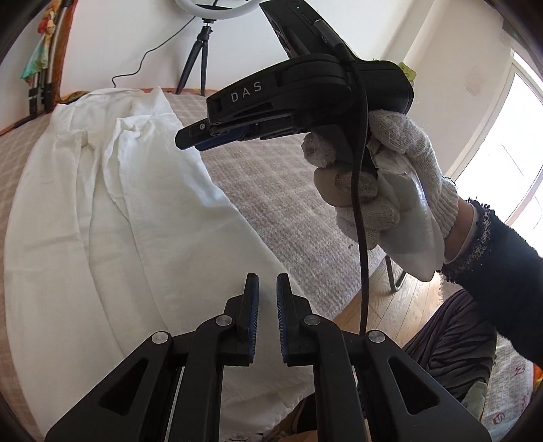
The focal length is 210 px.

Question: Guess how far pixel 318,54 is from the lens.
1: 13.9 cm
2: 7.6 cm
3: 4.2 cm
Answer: 2

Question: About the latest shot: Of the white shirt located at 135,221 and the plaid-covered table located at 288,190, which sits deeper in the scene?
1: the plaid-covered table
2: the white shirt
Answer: 1

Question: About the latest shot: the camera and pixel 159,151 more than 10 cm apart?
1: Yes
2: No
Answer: 1

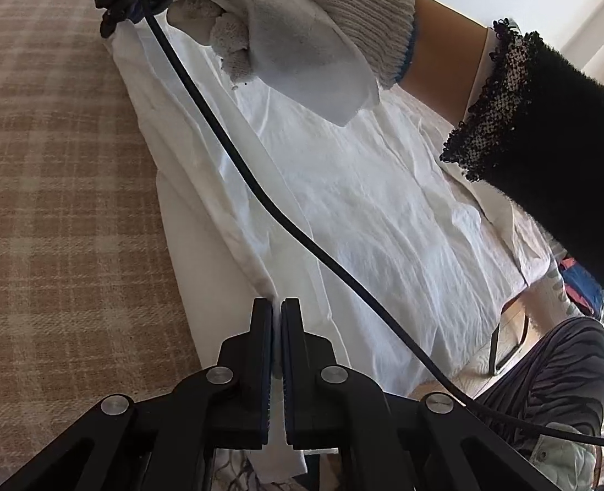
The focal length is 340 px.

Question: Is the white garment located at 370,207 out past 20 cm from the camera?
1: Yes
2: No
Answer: 1

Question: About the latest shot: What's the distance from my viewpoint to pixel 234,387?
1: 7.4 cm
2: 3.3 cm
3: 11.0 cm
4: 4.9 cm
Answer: 1

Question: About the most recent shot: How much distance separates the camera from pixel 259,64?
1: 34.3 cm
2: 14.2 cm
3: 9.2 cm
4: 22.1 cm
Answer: 2

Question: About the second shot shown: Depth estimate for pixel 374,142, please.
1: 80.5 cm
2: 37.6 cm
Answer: 2

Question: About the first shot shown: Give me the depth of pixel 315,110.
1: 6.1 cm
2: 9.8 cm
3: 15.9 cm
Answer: 2

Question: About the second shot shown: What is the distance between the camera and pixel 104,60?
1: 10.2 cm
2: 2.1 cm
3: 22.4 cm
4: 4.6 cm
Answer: 3

